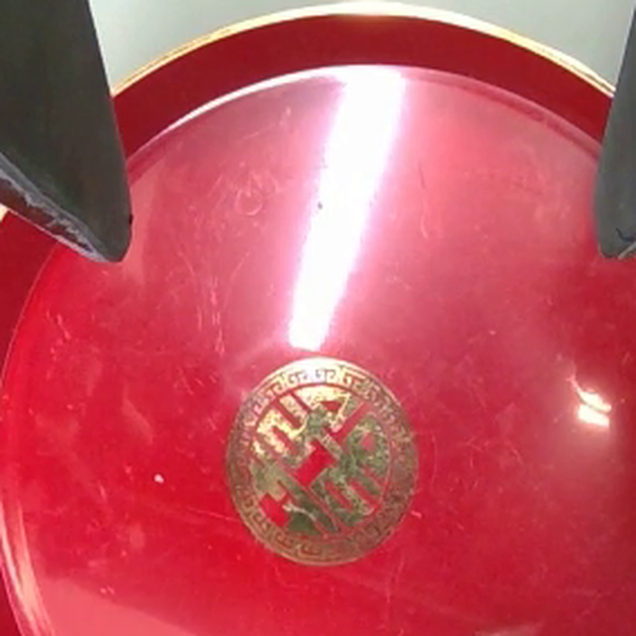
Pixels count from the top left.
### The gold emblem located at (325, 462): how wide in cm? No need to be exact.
7 centimeters

